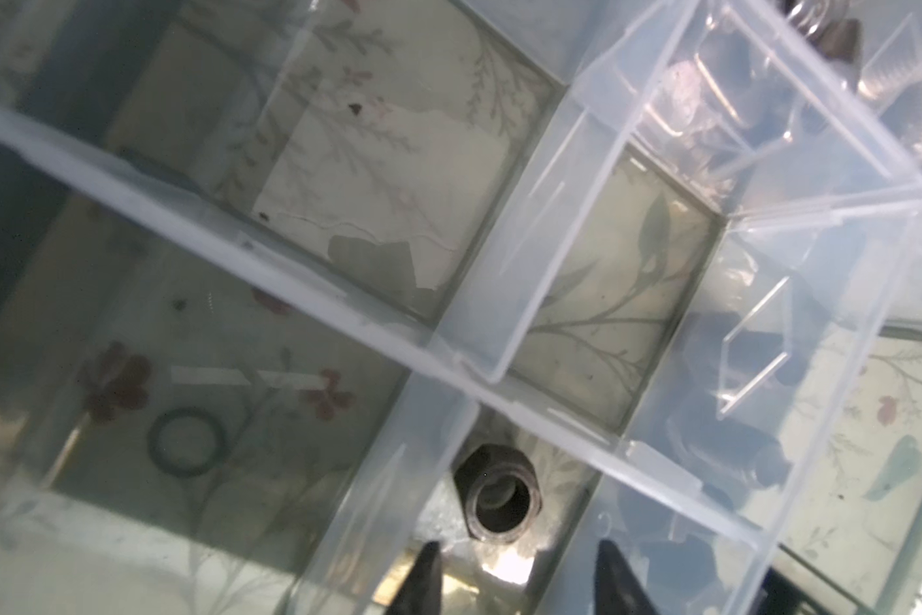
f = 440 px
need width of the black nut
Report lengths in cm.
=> Edge to edge, the black nut spans 2.0 cm.
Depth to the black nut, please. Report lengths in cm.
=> The image puts the black nut at a depth of 12.0 cm.
